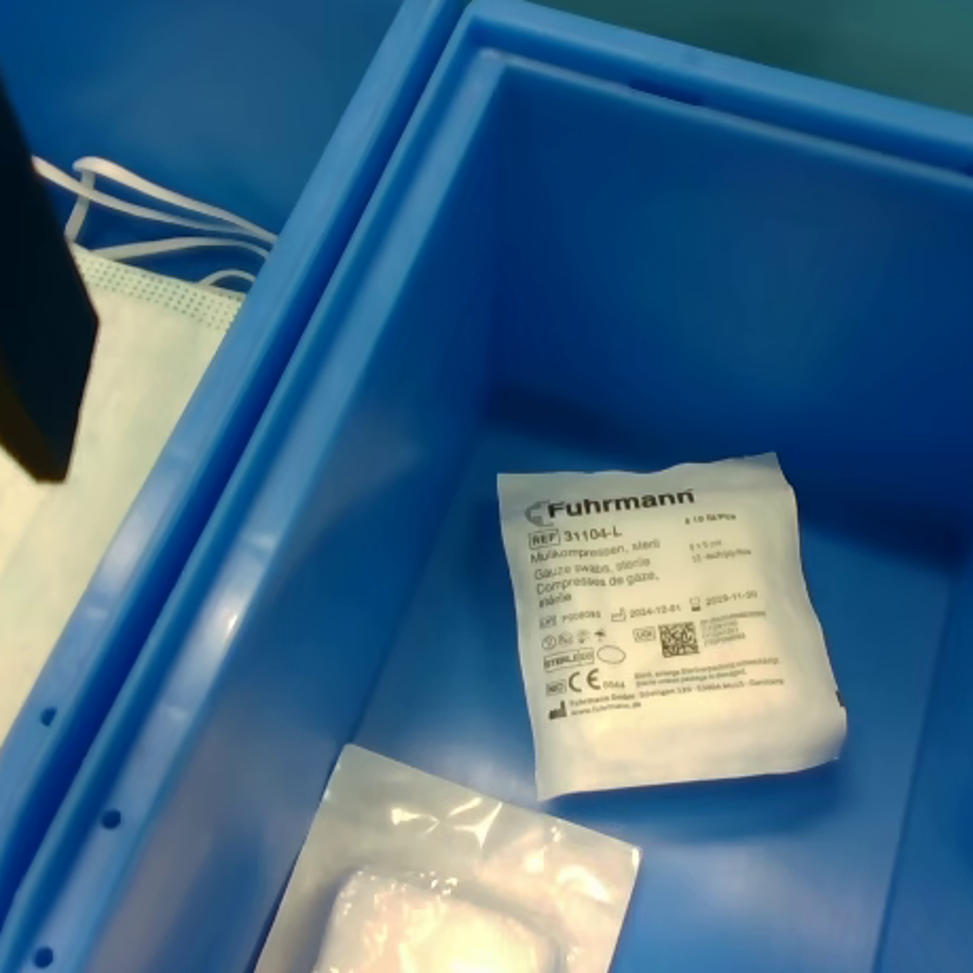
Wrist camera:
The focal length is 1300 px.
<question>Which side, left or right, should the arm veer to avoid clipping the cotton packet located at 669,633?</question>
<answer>Left.</answer>
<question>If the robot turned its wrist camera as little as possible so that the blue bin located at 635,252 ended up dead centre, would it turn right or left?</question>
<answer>Right.</answer>
